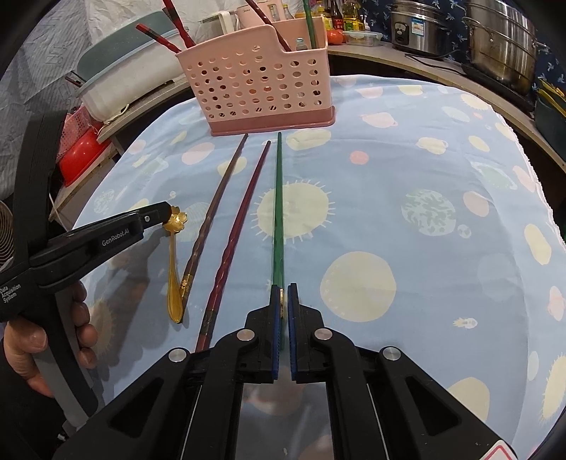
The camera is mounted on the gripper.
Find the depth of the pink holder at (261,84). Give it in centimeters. About 21.4 centimeters.
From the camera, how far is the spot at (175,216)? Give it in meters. The camera is 0.199 meters from the spot at (175,216).
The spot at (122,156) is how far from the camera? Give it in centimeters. 36.1 centimeters, roughly.
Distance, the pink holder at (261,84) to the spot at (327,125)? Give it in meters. ~0.096 meters
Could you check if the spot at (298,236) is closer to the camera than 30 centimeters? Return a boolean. true
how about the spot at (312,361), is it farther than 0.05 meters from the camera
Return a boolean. true
